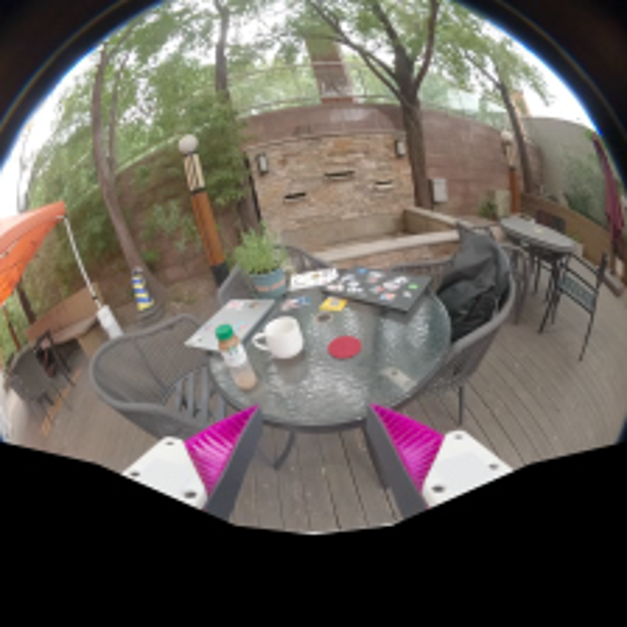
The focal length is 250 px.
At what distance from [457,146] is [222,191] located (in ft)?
14.714

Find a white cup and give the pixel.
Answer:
(284, 337)

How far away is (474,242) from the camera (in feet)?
2.564

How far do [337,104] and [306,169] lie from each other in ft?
4.504

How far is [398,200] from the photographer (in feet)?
12.380

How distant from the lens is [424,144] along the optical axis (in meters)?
3.143

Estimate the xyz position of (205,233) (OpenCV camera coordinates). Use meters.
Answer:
(-1.277, -0.925, 2.600)

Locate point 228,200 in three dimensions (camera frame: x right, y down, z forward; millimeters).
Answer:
(-1100, -1438, 2786)

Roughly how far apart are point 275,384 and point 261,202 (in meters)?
3.501

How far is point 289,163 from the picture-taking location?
3240 millimetres

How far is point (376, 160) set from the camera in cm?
338.9

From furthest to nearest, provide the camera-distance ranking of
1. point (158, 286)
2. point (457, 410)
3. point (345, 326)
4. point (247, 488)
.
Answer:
point (158, 286) → point (457, 410) → point (247, 488) → point (345, 326)

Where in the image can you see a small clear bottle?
(239,359)

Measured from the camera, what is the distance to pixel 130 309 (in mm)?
3399

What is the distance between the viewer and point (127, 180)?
2.384 meters

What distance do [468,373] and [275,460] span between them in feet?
3.312

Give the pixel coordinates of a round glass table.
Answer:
(393, 373)

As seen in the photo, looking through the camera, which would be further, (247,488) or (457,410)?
(457,410)

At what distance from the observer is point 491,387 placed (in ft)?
3.778

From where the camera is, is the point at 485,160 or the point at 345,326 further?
the point at 485,160
